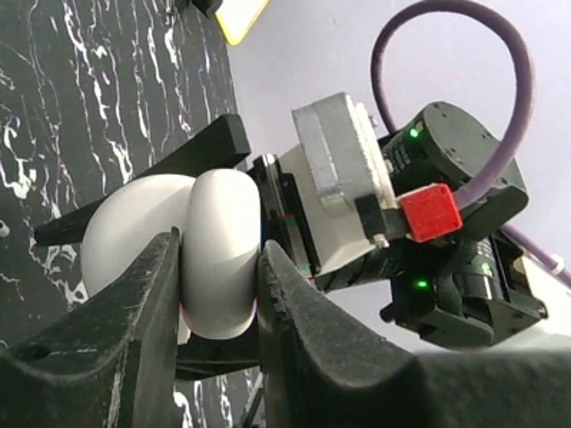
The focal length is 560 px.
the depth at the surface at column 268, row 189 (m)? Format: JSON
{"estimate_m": 0.267}
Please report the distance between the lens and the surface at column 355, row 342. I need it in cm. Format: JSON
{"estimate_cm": 8.1}
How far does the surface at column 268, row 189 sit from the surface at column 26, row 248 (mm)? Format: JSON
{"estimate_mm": 138}
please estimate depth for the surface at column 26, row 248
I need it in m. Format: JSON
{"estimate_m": 0.293}
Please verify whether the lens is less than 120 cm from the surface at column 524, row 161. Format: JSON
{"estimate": true}
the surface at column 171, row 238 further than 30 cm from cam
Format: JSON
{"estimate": false}
